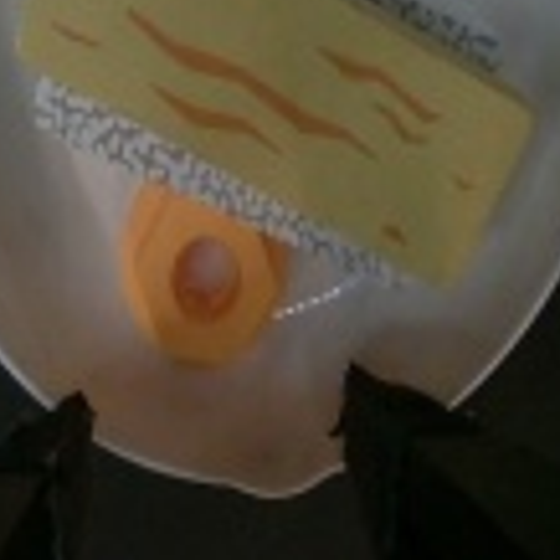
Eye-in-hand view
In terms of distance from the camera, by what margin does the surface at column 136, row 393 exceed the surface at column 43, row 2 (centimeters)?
3.8

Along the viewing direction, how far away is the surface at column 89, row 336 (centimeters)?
15.9

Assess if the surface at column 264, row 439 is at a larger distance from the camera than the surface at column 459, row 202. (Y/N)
Y

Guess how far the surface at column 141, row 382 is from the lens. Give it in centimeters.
16.1

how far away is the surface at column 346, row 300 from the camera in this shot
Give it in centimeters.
16.7

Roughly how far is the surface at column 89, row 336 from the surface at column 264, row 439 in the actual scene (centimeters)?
3.8

